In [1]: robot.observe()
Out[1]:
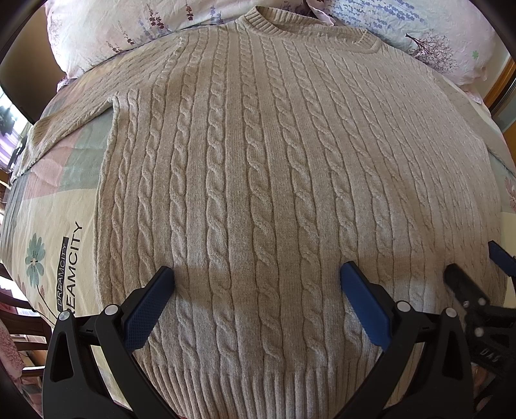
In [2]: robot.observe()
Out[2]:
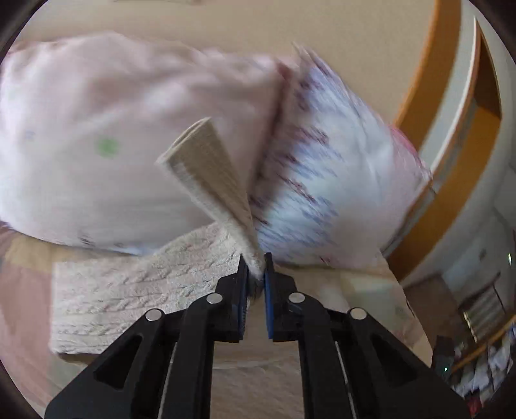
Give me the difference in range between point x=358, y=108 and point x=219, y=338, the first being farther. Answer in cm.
Roughly 21.7 cm.

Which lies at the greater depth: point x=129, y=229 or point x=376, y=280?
Point x=376, y=280.

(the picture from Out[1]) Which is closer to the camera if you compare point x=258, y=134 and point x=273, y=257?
Point x=273, y=257.

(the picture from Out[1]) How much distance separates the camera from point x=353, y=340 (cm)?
Roughly 9.2 cm.

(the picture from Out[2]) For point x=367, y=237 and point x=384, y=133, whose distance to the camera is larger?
Point x=367, y=237.

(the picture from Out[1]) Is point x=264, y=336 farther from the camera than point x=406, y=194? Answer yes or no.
No.

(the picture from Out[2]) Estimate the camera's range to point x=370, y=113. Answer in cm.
Roughly 28.8 cm.

